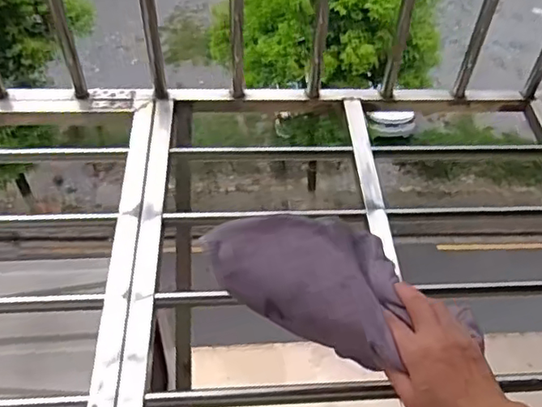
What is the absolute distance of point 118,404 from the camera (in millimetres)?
550

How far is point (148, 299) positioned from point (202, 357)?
44.41 inches

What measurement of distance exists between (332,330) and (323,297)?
0.029 meters

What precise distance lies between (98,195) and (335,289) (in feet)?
1.559

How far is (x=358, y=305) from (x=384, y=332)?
30 mm

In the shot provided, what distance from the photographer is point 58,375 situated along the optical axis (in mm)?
766

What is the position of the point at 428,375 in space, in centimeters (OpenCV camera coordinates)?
(12.0, 13.0, 43.1)

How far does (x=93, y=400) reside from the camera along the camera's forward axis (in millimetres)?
551

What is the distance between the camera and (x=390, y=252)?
0.687m

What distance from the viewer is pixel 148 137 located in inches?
30.68

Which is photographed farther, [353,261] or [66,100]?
[66,100]

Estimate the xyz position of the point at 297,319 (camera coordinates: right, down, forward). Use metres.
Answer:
(0.023, 0.096, 0.479)

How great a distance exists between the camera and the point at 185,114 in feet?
2.747

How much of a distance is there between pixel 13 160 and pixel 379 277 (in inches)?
21.38

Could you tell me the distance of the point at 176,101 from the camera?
0.829 metres

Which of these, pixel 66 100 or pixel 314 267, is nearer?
pixel 314 267

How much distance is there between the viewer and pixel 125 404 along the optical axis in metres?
0.551

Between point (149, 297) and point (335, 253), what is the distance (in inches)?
9.03

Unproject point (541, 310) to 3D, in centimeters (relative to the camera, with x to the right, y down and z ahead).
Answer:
(88.3, 34.8, 183.7)

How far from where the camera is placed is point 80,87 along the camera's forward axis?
80.8 cm
